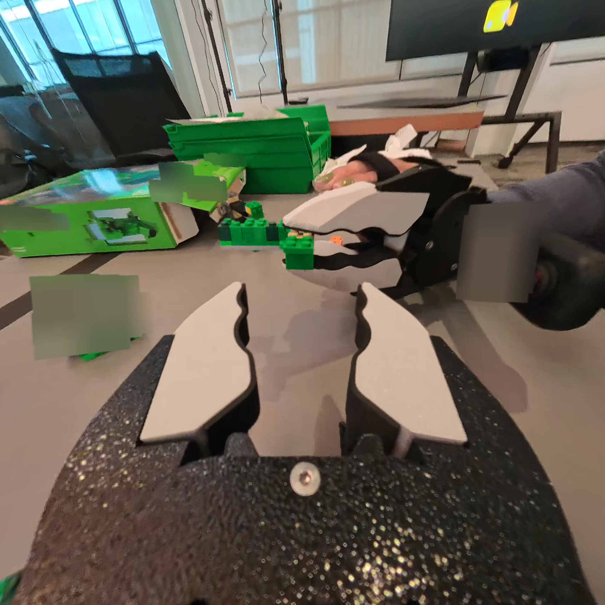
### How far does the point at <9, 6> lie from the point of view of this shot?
Approximately 3.61 metres.

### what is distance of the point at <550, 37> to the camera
Approximately 1.75 metres.

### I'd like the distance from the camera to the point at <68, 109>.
Approximately 2.57 metres.

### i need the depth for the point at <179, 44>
Approximately 3.16 metres.

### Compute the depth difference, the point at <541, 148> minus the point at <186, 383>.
Approximately 2.94 metres.

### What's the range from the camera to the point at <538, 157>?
Approximately 2.81 metres.

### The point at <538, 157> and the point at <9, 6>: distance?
Approximately 7.30 metres.

